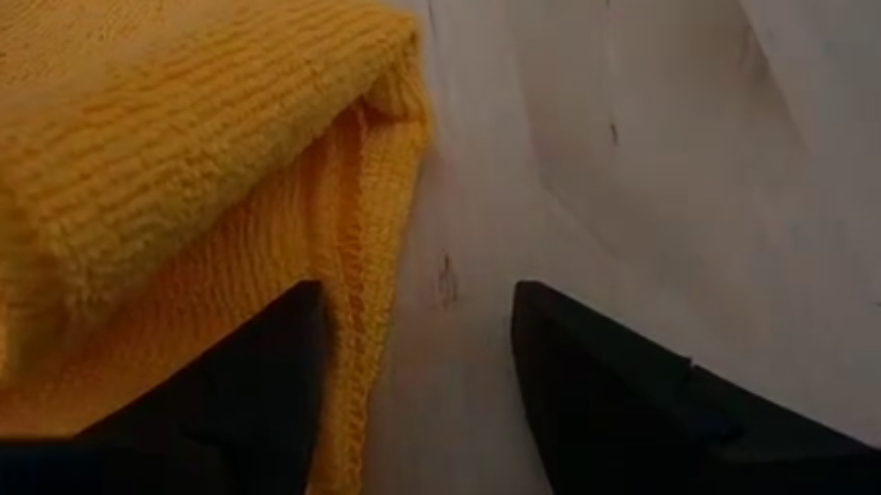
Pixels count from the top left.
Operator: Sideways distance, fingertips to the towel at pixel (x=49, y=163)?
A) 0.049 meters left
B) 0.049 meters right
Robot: A
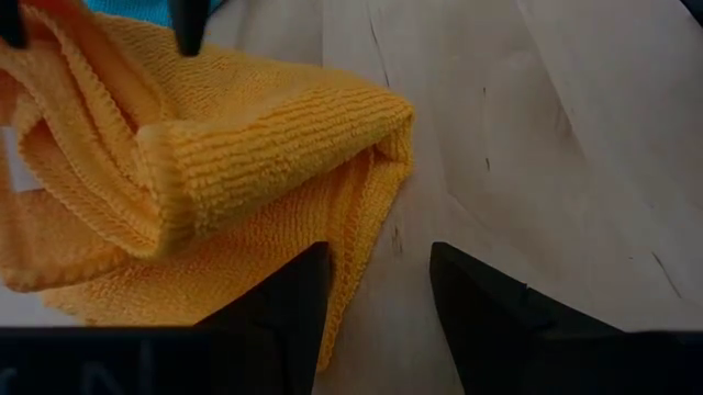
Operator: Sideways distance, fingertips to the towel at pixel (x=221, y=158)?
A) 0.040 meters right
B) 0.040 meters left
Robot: B
